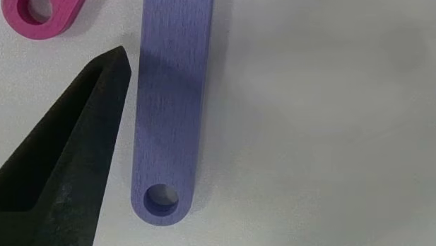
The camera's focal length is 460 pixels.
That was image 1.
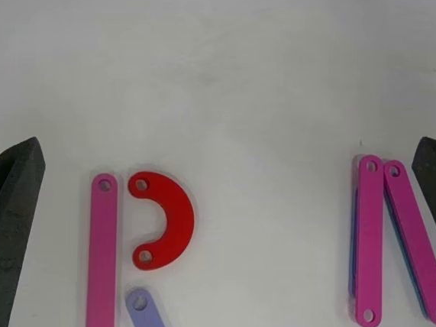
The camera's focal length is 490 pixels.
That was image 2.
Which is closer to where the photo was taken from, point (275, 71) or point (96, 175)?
point (96, 175)
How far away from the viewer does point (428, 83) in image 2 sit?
43.8 centimeters
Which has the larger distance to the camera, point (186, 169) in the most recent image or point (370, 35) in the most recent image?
point (370, 35) in the most recent image
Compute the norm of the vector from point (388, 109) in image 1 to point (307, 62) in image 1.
2.9 centimeters
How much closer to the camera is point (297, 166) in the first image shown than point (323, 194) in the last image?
24.6 centimeters
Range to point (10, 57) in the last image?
35.2 centimeters
